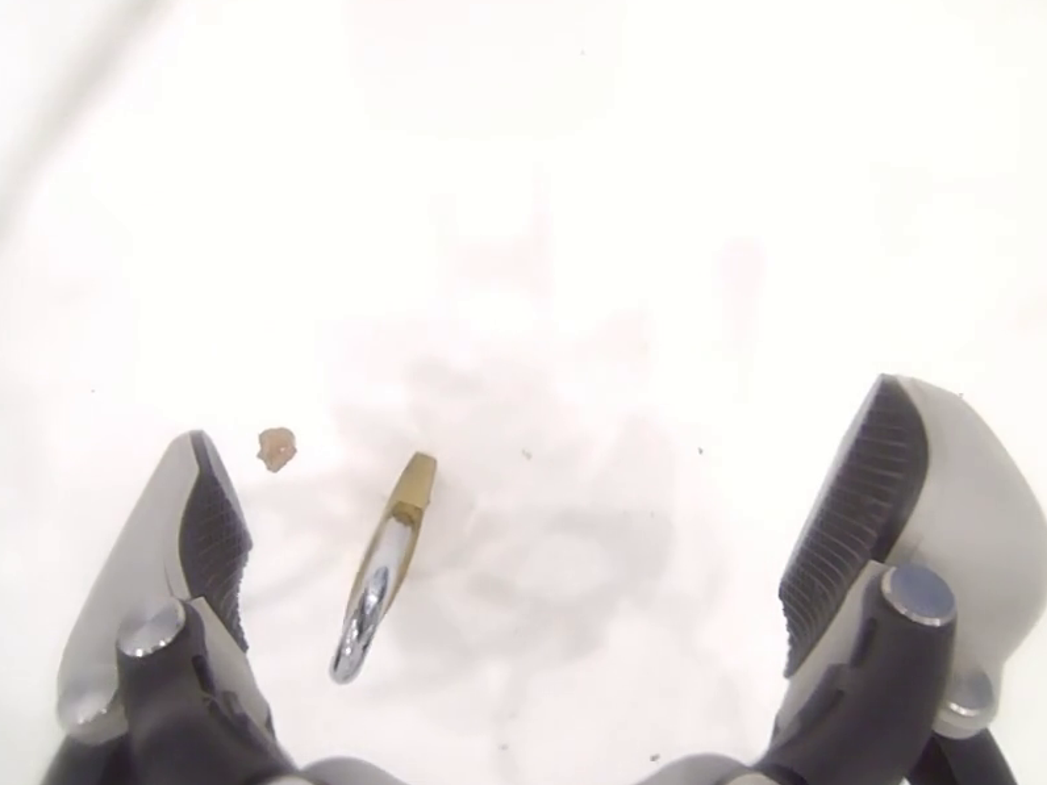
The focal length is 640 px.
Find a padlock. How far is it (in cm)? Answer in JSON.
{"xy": [382, 564], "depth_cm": 14.5}
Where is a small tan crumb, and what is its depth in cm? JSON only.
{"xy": [278, 449], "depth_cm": 18.8}
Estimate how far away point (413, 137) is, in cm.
16.3
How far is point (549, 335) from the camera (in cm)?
18.0
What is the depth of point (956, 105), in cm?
16.3
